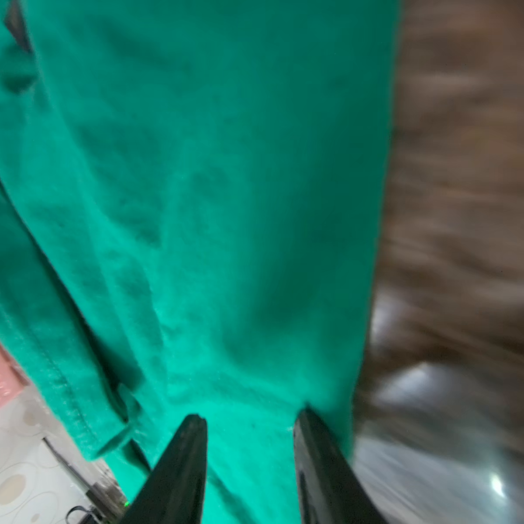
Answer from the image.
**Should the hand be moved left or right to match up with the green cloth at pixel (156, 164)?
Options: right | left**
left

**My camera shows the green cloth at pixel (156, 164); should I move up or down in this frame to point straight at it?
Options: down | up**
up

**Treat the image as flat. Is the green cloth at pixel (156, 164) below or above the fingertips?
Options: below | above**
above

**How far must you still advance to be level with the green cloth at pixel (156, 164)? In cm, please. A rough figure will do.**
2 cm

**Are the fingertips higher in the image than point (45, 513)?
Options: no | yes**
yes

